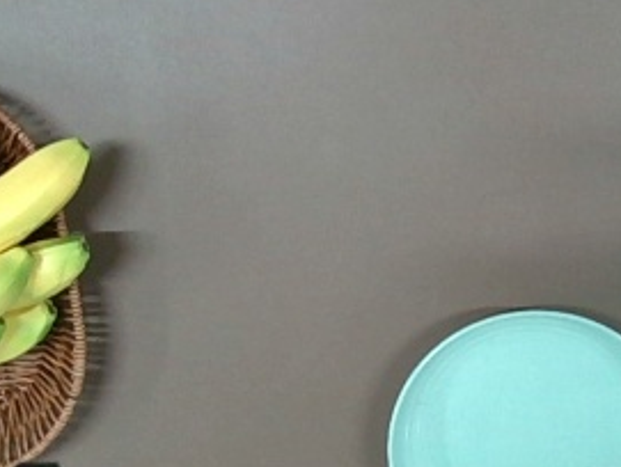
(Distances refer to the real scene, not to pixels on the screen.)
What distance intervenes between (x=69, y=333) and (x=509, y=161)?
12.50 inches

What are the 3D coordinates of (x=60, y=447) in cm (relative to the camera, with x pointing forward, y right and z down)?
(66.1, -17.8, 15.3)

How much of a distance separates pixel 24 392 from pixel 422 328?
0.926ft

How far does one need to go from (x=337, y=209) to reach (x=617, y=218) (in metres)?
0.189

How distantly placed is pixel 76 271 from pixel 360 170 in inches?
7.69

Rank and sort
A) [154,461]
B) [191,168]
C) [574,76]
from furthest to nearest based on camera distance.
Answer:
[154,461] > [191,168] > [574,76]

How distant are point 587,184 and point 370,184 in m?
0.147

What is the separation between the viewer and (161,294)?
24.83 inches

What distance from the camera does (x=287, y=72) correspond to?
59.1 cm

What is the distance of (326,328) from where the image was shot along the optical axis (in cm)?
62.3

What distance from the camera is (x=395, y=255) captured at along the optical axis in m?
0.608

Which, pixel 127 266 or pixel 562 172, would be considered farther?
pixel 127 266

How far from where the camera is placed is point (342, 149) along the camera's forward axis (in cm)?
59.7

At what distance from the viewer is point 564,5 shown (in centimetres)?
56.3

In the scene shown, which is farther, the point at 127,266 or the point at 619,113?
the point at 127,266

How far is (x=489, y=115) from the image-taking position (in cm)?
58.2

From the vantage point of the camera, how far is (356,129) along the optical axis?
1.947 ft

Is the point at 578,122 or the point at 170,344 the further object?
the point at 170,344

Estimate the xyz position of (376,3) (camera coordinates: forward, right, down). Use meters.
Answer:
(0.576, 0.044, -0.152)

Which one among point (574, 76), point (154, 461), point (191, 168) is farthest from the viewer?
point (154, 461)

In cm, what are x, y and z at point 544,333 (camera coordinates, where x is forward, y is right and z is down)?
(59.9, 16.0, 6.8)

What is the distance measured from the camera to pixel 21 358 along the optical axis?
0.643 meters

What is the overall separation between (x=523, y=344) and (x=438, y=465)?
106mm
